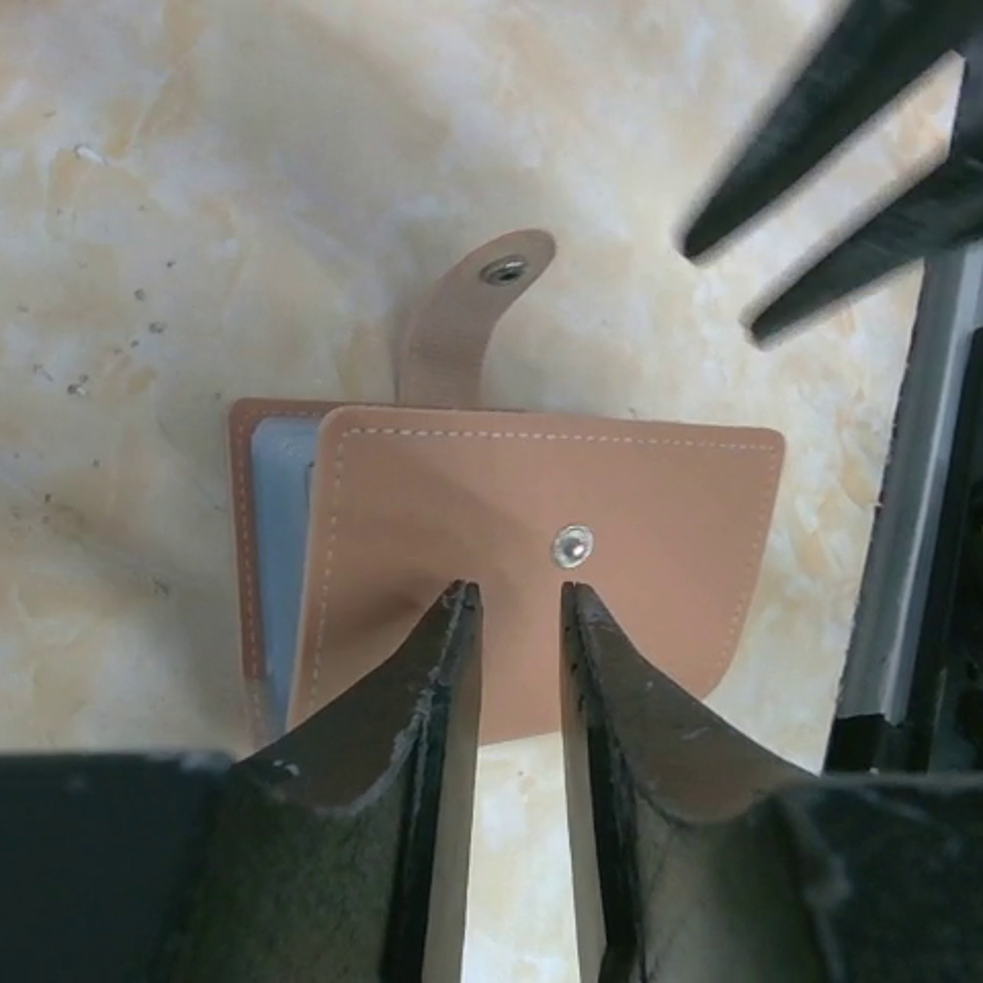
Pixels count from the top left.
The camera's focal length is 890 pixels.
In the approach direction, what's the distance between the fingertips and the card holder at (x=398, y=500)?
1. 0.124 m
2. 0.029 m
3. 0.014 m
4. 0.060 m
3.
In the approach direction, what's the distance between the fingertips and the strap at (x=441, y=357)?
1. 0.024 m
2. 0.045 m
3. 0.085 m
3.
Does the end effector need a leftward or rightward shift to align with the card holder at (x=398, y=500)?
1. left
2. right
1.
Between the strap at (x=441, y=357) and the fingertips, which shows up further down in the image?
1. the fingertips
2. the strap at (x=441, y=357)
1.
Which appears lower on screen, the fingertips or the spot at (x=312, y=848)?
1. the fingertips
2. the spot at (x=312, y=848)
2.
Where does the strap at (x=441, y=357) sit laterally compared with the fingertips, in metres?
0.019 m left.
